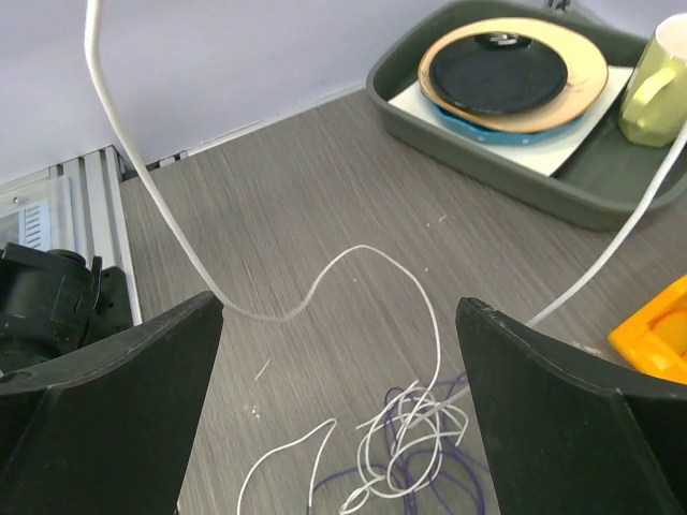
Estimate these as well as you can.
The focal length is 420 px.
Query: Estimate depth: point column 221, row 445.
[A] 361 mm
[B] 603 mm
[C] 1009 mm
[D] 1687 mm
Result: [A]
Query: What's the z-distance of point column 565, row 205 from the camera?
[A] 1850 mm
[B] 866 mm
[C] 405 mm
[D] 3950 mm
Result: [C]
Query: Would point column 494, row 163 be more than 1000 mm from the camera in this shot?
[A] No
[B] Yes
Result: [A]
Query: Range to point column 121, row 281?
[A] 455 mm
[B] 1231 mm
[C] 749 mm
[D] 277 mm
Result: [A]
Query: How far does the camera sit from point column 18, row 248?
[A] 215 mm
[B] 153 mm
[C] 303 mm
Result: [C]
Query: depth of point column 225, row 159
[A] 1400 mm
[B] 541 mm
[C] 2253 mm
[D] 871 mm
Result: [B]
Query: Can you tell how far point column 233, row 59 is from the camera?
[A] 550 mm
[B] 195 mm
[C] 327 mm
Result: [A]
